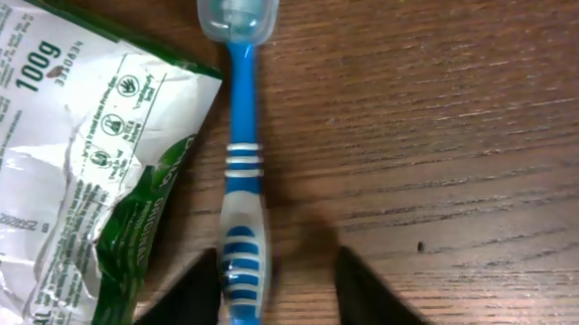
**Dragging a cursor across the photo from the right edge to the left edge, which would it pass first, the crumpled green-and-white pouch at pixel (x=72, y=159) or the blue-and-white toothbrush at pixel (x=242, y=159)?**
the blue-and-white toothbrush

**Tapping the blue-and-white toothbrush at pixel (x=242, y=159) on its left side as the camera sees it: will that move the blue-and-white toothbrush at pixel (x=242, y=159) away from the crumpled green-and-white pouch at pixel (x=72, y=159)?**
yes

